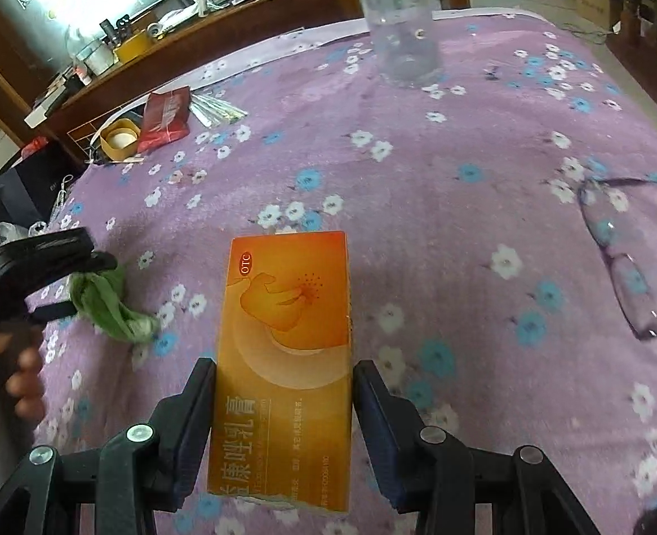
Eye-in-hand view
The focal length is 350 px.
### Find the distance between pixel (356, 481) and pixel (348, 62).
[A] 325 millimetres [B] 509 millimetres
[B] 509 millimetres

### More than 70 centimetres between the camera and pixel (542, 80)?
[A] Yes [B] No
[B] No

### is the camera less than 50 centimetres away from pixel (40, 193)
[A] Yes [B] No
[B] No

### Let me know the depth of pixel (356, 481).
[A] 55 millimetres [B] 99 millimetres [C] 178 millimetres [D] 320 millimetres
[C] 178 millimetres

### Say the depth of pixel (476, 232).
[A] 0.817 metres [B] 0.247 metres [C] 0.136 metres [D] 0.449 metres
[B] 0.247 metres

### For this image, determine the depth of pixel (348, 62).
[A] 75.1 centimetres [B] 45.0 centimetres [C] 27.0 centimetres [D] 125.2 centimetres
[B] 45.0 centimetres

